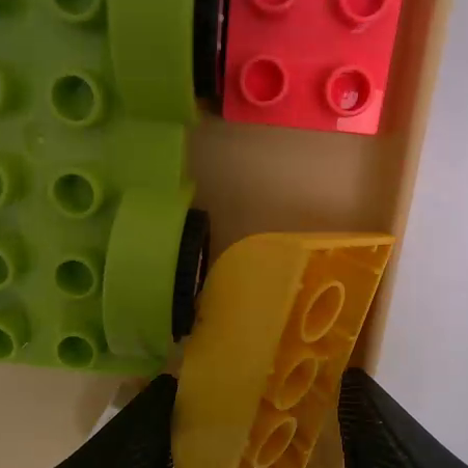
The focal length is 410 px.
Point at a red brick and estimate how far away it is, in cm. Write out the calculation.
Location: (312, 56)
Opposite edges: (227, 54), (389, 64)
Size in pixels = sqrt((389 - 227)**2 + (64 - 54)**2) = 162 px
Actual size ~ 3.0 cm
Depth = focal length * actual size / size in pixels = 410 * 3.0 / 162 = 7.6 cm
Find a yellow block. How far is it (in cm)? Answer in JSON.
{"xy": [250, 348], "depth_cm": 6.7}
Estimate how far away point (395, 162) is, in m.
0.091
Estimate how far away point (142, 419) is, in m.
0.070
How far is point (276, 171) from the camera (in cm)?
9.3
